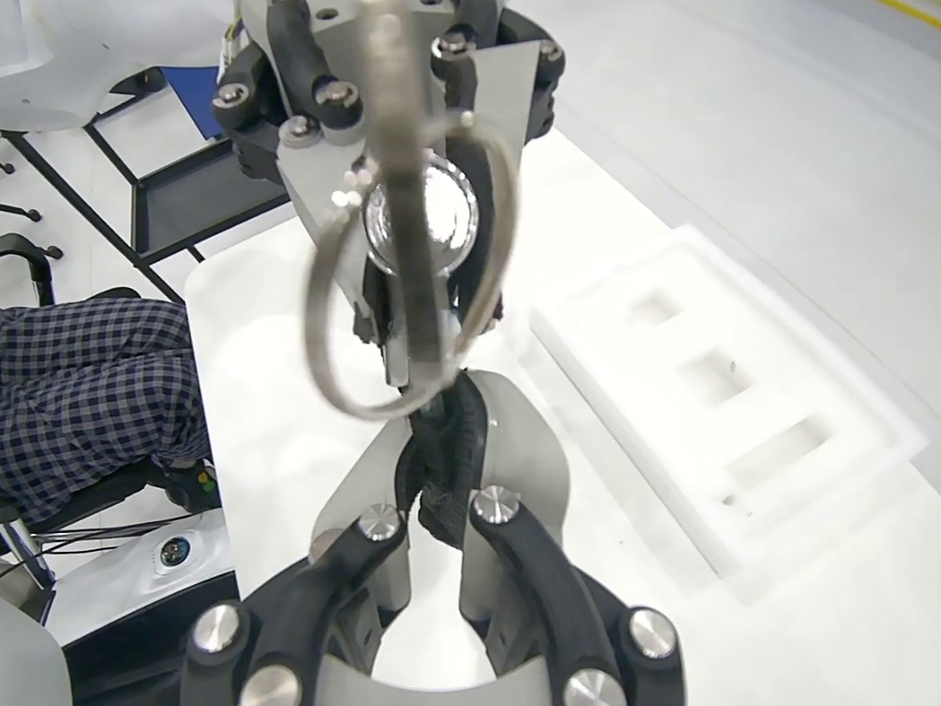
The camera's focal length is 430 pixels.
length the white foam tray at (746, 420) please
30.3 centimetres
